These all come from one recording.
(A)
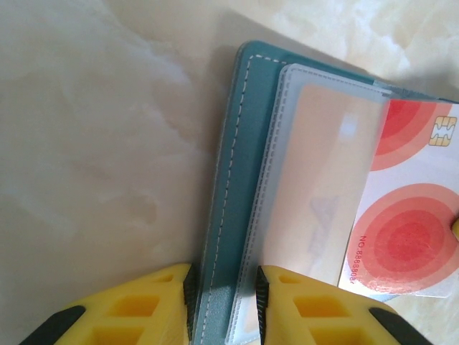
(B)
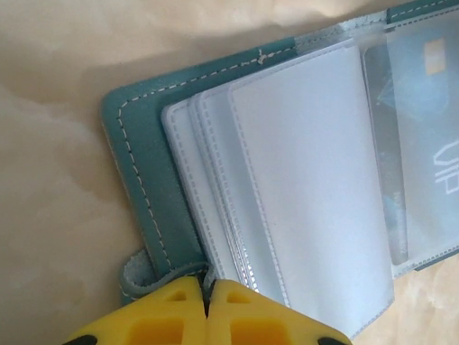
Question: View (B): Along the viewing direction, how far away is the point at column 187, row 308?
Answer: 7.3 cm.

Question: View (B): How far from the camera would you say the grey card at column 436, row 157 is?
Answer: 13.9 cm.

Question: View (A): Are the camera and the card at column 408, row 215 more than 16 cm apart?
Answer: No.

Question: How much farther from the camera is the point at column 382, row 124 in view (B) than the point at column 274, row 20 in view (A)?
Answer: 4.7 cm.

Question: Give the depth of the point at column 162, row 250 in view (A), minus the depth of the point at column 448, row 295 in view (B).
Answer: -10.4 cm.

